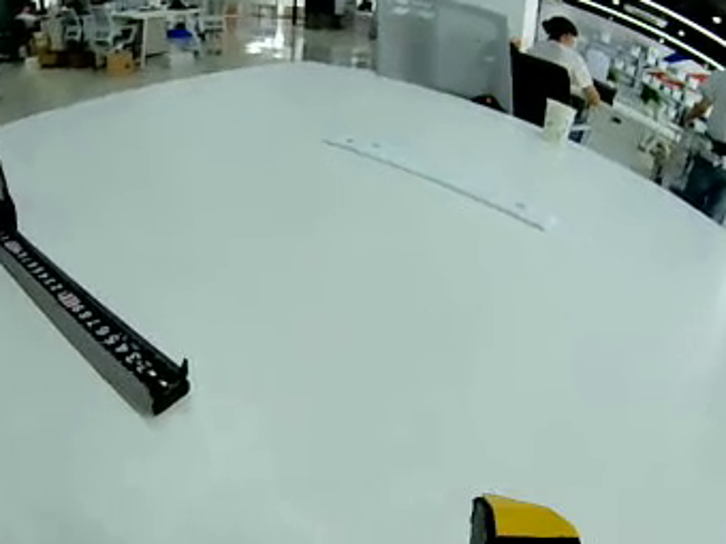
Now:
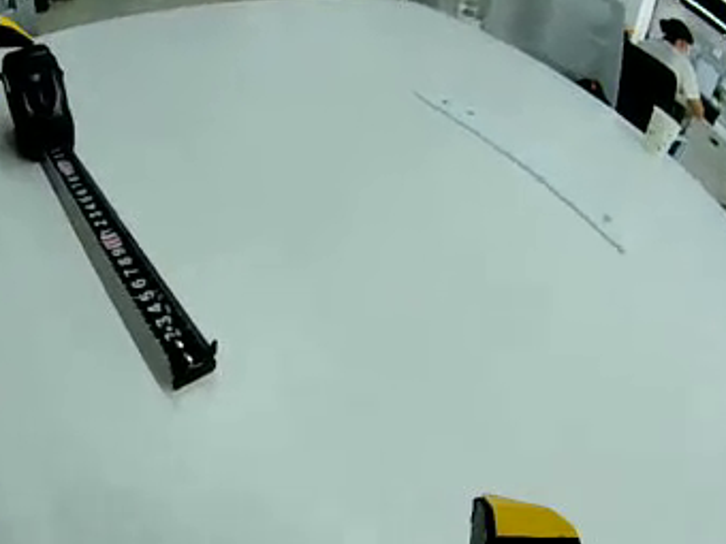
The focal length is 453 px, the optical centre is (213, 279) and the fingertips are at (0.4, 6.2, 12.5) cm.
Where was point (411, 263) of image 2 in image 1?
[348, 277]
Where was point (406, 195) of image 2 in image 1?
[333, 223]
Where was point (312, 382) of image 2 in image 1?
[280, 389]
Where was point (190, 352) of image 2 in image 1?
[164, 377]
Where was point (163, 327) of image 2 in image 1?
[133, 362]
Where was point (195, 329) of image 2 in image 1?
[164, 357]
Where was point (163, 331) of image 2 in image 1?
[134, 365]
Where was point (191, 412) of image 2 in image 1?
[170, 434]
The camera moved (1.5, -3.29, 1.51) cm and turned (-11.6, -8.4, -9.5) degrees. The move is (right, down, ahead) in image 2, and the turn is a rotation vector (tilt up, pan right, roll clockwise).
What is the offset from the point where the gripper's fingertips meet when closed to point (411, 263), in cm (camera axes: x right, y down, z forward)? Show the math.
Same point in image 1: (348, 277)
Lens distortion: small
Without the rotation = (348, 277) rotated by (11.6, 8.4, 9.5) degrees = (433, 212)
Disparity in y = 212 - 263 = -51 px
Pixels from centre = 212 - 279 = -67 px
Depth = (focal length · move down - pixels from centre · move ahead) / disparity = (453 · (-3.29) - (-67) · 1.51) / (-51) = (-1490.37 - (-101.17)) / (-51) = -1389.2 / (-51) = 27.2 cm
Right of the camera ≈ 12.8 cm
Down from the camera ≈ -1.0 cm
From the fingertips = (right, down, depth) - fingertips = (12.8, -1.0, 27.2) - (0.4, 6.2, 12.5) = (12.4, -7.2, 14.7) cm
Would closing now pinch that exact spot? no
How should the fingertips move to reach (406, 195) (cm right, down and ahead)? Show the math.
Same point in image 1: (333, 223)
Lens distortion: too large to triangulate
Depth by eye ≈ 31.0 cm
Right of the camera ≈ 14.3 cm
Down from the camera ≈ -6.2 cm
From the fingertips = (right, down, depth) - fingertips = (14.3, -6.2, 31.0) - (0.4, 6.2, 12.5) = (13.9, -12.4, 18.5) cm
Would closing now pinch that exact spot? no
